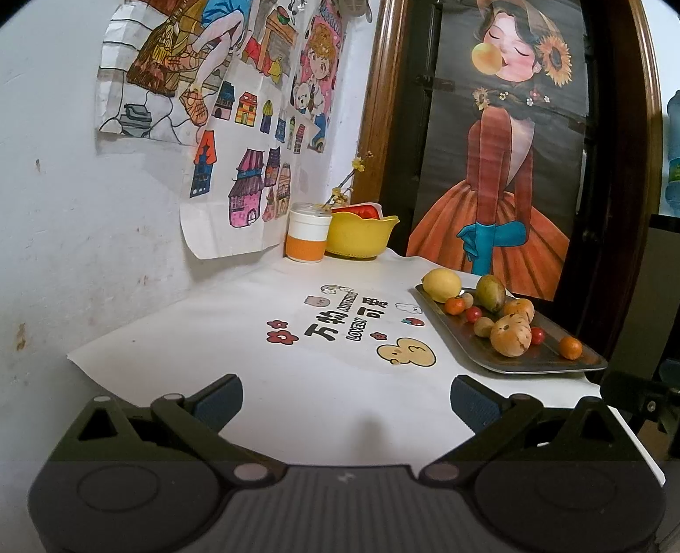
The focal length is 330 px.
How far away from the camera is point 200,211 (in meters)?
0.355

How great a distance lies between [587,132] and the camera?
862 mm

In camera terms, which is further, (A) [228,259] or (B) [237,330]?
(A) [228,259]

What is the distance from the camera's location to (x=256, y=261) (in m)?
0.519

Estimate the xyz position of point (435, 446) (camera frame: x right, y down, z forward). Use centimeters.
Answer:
(6.2, 11.0, 18.5)

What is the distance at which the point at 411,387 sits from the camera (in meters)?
0.255

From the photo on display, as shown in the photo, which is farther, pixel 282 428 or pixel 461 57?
pixel 461 57

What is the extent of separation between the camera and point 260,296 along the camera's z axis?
0.409m

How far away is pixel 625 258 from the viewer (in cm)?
74.4

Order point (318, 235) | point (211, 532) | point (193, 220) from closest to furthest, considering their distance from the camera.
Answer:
point (211, 532) → point (193, 220) → point (318, 235)

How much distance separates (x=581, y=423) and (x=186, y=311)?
1.128ft

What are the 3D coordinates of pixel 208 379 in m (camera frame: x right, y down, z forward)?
(-0.098, 0.075, 0.219)

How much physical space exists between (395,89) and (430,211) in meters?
0.426

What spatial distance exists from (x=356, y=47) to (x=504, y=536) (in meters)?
1.010

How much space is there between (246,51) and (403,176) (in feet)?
2.509

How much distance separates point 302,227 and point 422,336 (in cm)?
33.8

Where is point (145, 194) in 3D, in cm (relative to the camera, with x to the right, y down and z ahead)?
(-18.5, -8.0, 26.4)

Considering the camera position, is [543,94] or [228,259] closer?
[228,259]

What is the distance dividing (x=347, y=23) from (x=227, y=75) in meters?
0.574

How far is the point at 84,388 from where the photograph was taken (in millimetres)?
173

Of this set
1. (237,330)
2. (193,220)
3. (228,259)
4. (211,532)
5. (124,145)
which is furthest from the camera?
(228,259)

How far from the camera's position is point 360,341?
327 mm

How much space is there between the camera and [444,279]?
487 millimetres
